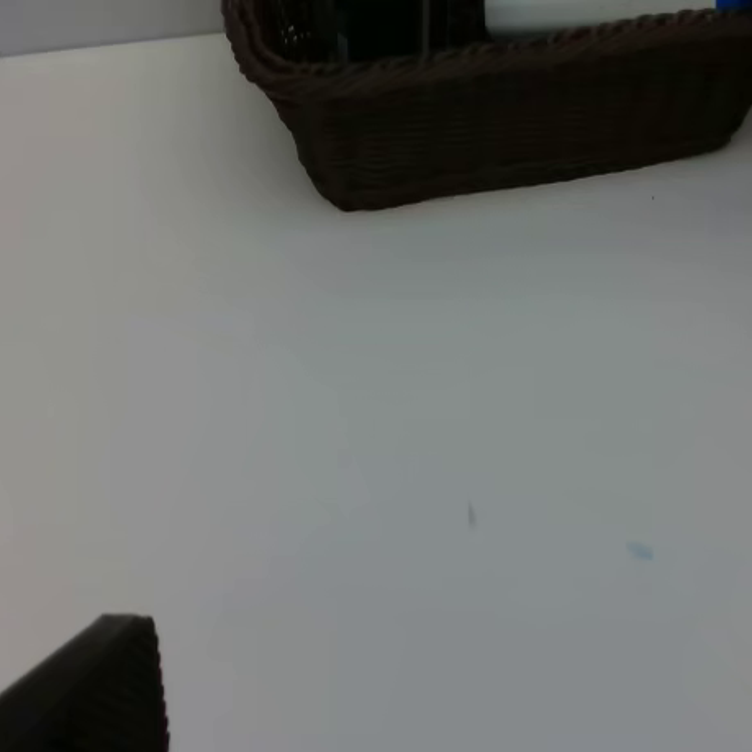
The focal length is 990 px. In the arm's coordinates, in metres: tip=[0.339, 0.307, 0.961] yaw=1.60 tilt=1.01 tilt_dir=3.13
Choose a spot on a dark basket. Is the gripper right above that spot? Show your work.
Dark basket: pixel (525, 115)
Going straight down, the gripper lands: below the image
Error right in the image ≈ 0.048 m
Error up in the image ≈ 0.357 m
Image right, in the arm's axes = (cos(yaw), sin(yaw)) = (cos(1.60), sin(1.60)) = (-0.029, 1.000)
Image up, in the arm's axes = (-sin(yaw), cos(yaw)) = (-1.000, -0.029)
Move = error right · image right + error up · image up = 0.048 · (-0.029, 1.000) + 0.357 · (-1.000, -0.029) = (-0.358, 0.038) m
Goal = tip + move = (0.339, 0.307) + (-0.358, 0.038) = (-0.019, 0.345) m
Length of the move = √((-0.358)² + 0.038²) = 0.360 m
Lined up (within 0.02 m)? 0.360 ≥ 0.02, so no
